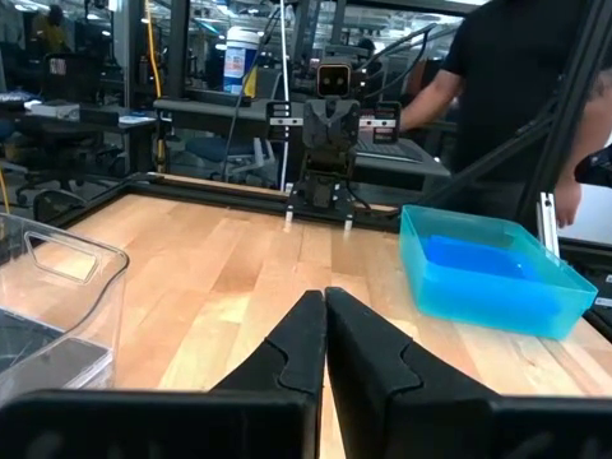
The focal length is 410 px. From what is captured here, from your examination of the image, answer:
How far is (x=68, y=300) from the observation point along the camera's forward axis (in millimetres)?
412

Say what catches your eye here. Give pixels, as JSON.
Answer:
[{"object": "person", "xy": [513, 103]}]

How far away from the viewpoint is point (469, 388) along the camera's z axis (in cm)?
5.8

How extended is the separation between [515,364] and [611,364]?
0.12 metres

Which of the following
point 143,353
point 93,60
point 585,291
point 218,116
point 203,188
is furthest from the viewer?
point 93,60

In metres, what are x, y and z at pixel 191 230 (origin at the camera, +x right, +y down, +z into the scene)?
(-0.181, 0.001, 0.642)

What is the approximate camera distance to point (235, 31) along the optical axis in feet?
4.38

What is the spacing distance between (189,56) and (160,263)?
0.80 metres

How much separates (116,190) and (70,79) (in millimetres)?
3058

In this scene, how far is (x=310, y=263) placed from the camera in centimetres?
59.6

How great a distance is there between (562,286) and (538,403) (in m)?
0.56

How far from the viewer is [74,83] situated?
315.5 centimetres

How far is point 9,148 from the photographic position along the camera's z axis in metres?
3.12

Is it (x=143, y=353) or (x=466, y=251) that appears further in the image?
(x=466, y=251)

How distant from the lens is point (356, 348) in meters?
0.07

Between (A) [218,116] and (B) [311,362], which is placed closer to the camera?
(B) [311,362]

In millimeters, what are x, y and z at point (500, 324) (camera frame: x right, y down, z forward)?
(225, 111, 496)

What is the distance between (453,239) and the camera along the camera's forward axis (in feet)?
2.23
